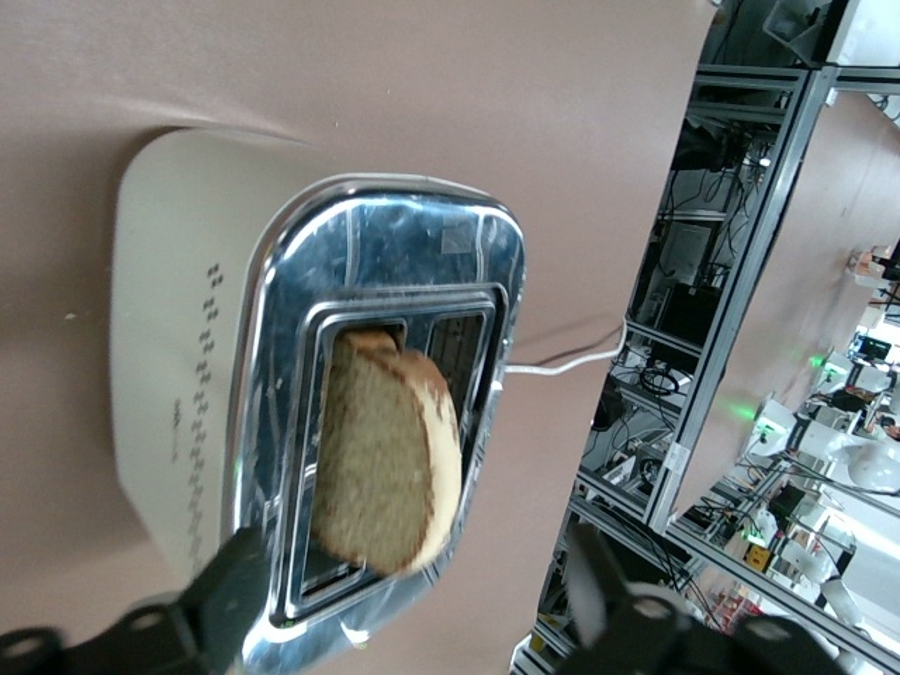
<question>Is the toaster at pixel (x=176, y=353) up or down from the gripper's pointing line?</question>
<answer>up</answer>
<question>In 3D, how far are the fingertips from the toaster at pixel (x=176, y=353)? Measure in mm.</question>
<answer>136</answer>
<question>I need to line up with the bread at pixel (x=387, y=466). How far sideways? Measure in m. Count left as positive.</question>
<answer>0.015</answer>
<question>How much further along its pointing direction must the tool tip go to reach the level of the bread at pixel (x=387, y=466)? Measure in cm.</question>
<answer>5.3</answer>
